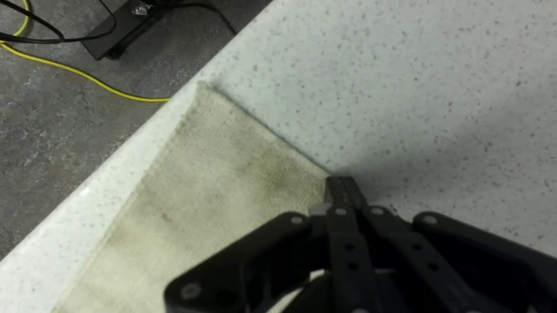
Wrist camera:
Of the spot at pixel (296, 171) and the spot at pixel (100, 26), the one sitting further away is the spot at pixel (100, 26).
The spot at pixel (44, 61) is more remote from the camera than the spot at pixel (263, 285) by 91.3 centimeters.
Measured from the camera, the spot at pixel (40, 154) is 109.3 centimeters away.
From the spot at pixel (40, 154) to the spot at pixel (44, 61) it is 31.2 centimeters.
